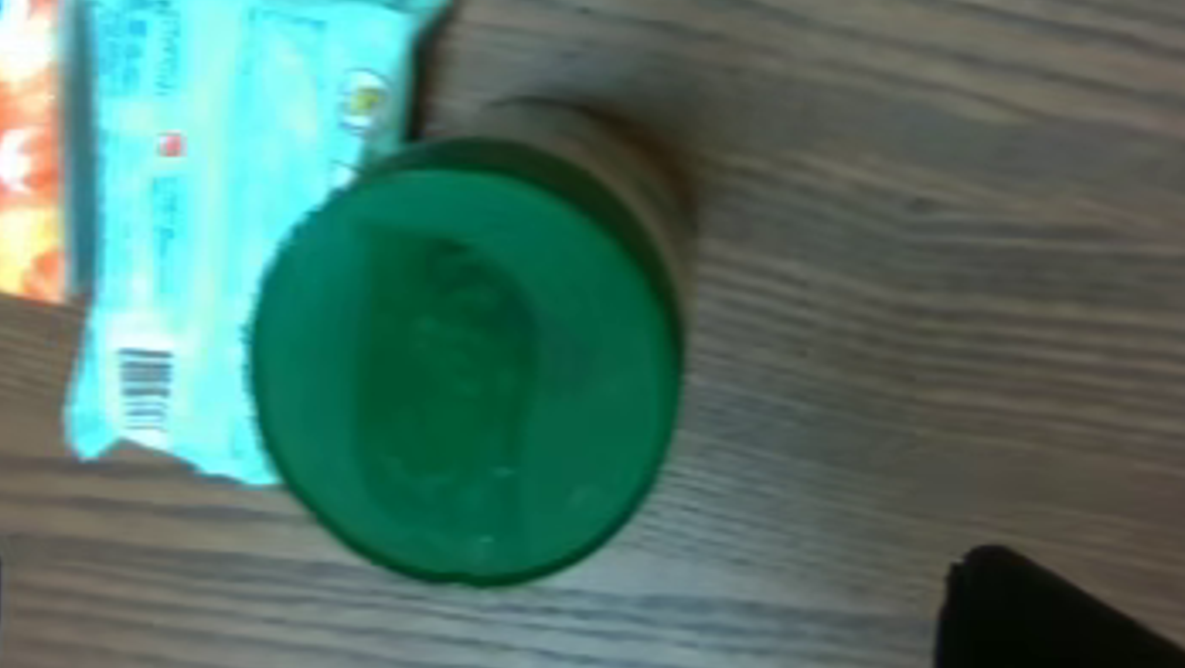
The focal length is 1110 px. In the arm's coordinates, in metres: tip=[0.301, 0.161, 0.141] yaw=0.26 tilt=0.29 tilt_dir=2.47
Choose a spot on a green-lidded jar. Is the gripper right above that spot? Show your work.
Green-lidded jar: at (468, 318)
Spot straight below the gripper: (553, 351)
Offset right in the picture: about -0.012 m
Offset up in the picture: about 0.004 m
Picture right, in the arm's axes = (cos(yaw), sin(yaw)) = (cos(0.26), sin(0.26)) = (0.966, 0.257)
Picture up, in the arm's axes = (-sin(yaw), cos(yaw)) = (-0.257, 0.966)
Move = offset right * picture right + offset up * picture up = -0.012 * (0.966, 0.257) + 0.004 * (-0.257, 0.966) = (-0.013, 0.001) m
Target = tip + move = (0.301, 0.161) + (-0.013, 0.001) = (0.288, 0.162) m
Length of the move = sqrt((-0.013)^2 + 0.001^2) = 0.013 m
Lined up (within 0.02 m)? 0.013 < 0.02, so yes
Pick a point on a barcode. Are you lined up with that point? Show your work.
Barcode: at (144, 366)
Spot straight below the gripper: (553, 351)
Offset right in the picture: about -0.097 m
Offset up in the picture: about -0.032 m
Picture right, in the arm's axes = (cos(yaw), sin(yaw)) = (cos(0.26), sin(0.26)) = (0.966, 0.257)
Picture up, in the arm's axes = (-sin(yaw), cos(yaw)) = (-0.257, 0.966)
Move = offset right * picture right + offset up * picture up = -0.097 * (0.966, 0.257) + (-0.032) * (-0.257, 0.966) = (-0.085, -0.056) m
Target = tip + move = (0.301, 0.161) + (-0.085, -0.056) = (0.216, 0.105) m
Length of the move = sqrt((-0.085)^2 + (-0.056)^2) = 0.102 m
Lined up (within 0.02 m)? 0.102 >= 0.02, so no
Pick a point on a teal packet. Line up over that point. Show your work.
Teal packet: at (243, 46)
Spot straight below the gripper: (553, 351)
Offset right in the picture: about -0.068 m
Offset up in the picture: about 0.039 m
Picture right, in the arm's axes = (cos(yaw), sin(yaw)) = (cos(0.26), sin(0.26)) = (0.966, 0.257)
Picture up, in the arm's axes = (-sin(yaw), cos(yaw)) = (-0.257, 0.966)
Move = offset right * picture right + offset up * picture up = -0.068 * (0.966, 0.257) + 0.039 * (-0.257, 0.966) = (-0.076, 0.020) m
Target = tip + move = (0.301, 0.161) + (-0.076, 0.020) = (0.225, 0.181) m
Length of the move = sqrt((-0.076)^2 + 0.020^2) = 0.079 m
Lined up before the move (within 0.02 m)? 0.079 >= 0.02, so no
